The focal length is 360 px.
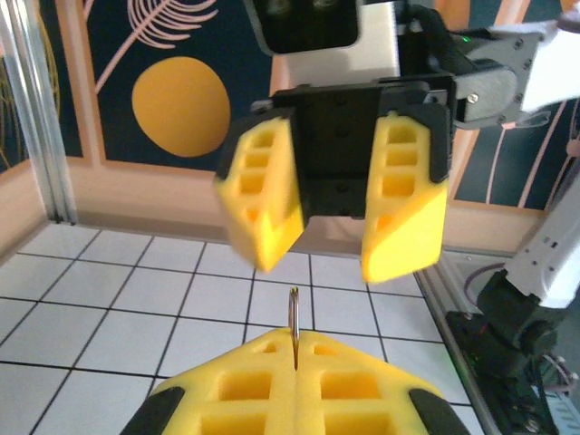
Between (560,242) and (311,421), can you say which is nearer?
(311,421)

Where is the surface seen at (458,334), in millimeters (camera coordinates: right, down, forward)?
(260, 176, 545)

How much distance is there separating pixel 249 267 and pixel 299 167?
48.8 centimetres

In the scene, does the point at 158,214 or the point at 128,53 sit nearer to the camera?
the point at 128,53

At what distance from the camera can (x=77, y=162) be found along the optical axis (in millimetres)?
702

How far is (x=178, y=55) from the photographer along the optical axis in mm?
605

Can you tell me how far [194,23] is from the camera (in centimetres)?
58.0

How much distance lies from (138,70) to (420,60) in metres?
0.546

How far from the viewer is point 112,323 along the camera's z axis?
1.622 ft

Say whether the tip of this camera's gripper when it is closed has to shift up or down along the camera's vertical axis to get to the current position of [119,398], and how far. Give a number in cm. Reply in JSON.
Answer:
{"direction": "down", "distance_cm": 17.1}

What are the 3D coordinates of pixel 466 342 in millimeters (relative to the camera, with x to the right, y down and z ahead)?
(265, 183, 530)

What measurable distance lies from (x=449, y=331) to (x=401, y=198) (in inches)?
20.69

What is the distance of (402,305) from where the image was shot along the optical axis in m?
0.601

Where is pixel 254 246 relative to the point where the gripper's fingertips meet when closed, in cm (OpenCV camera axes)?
(-1.3, -2.5, 2.9)

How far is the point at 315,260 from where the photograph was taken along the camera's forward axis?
0.683 metres

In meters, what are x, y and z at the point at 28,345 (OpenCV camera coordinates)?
(-0.329, 0.160, 0.449)

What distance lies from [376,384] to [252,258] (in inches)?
2.78

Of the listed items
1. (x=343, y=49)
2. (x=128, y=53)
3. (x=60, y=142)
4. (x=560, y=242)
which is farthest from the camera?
(x=60, y=142)

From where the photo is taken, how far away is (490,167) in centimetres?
69.6

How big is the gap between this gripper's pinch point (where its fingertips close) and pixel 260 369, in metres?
0.023

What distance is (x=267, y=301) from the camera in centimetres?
57.2

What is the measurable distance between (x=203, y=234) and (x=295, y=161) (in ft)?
2.119

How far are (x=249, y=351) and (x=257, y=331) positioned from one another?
45.8 centimetres

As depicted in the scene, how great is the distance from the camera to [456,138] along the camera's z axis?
666mm

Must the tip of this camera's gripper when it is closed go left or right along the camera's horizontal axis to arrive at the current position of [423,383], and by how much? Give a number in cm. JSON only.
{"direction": "right", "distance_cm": 2.4}

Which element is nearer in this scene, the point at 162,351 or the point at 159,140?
the point at 162,351

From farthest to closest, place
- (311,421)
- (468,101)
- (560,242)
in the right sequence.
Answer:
(560,242) → (468,101) → (311,421)
